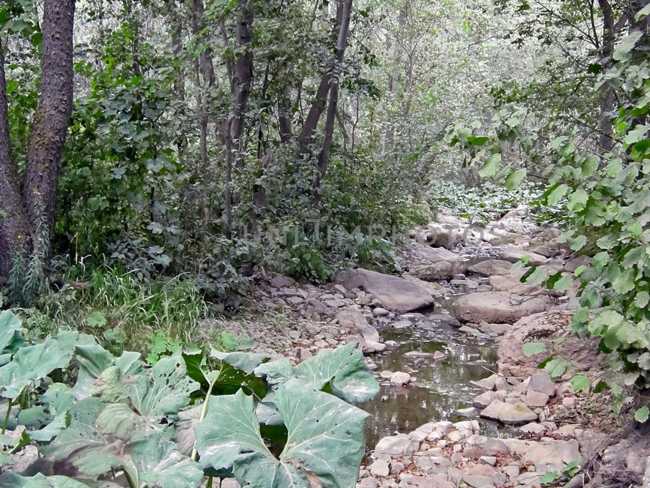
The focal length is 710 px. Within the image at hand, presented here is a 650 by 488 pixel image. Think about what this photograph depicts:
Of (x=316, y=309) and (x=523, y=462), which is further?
(x=316, y=309)

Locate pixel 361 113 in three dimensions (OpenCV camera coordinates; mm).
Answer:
(742, -2663, 14441)

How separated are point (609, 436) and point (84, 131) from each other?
15.0 ft

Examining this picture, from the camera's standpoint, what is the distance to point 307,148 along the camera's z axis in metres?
8.94

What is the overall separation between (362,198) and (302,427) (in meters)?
7.67

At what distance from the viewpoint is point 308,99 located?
9.98 meters

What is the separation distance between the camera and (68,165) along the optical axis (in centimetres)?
588

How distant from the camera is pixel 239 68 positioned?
7761 mm

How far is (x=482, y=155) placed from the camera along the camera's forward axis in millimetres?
3231

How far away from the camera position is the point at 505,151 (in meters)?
4.60

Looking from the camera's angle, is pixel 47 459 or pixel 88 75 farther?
pixel 88 75

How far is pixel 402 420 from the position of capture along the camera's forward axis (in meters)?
4.96

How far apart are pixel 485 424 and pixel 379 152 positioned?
722 cm

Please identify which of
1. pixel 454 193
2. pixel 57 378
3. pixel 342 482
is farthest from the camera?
pixel 454 193

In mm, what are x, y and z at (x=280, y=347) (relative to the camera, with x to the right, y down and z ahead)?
(-382, 907, 6279)

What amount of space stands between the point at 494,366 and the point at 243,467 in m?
4.22

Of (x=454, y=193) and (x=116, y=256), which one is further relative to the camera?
(x=454, y=193)

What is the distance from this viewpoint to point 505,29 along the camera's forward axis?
16603mm

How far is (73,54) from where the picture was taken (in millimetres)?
5976

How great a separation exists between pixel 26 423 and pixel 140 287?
10.2ft

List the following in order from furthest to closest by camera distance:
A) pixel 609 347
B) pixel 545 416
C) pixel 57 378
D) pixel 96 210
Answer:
pixel 96 210
pixel 545 416
pixel 57 378
pixel 609 347

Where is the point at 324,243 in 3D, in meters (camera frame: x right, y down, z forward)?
(0.00, -0.01, 8.71)

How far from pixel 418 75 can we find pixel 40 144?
12722mm
